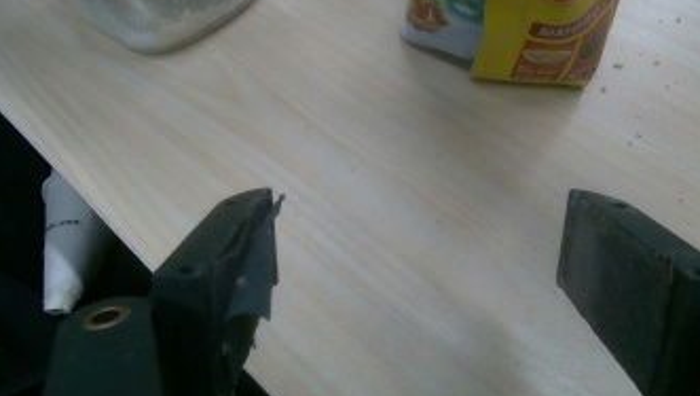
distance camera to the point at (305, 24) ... 7.9 in
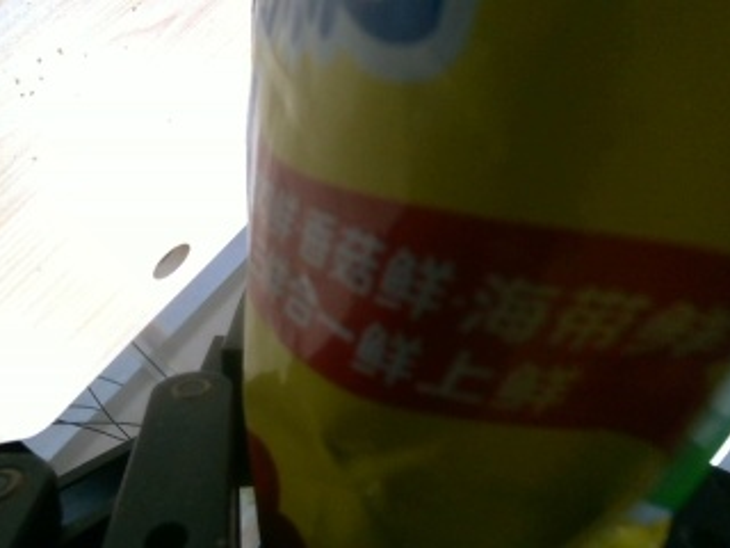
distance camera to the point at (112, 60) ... 10.7 in
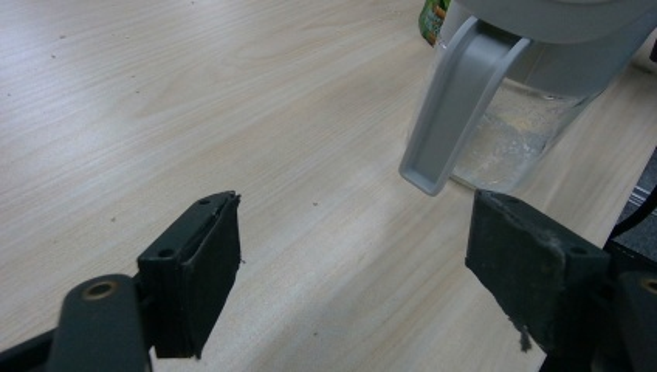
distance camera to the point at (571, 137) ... 9.0 in
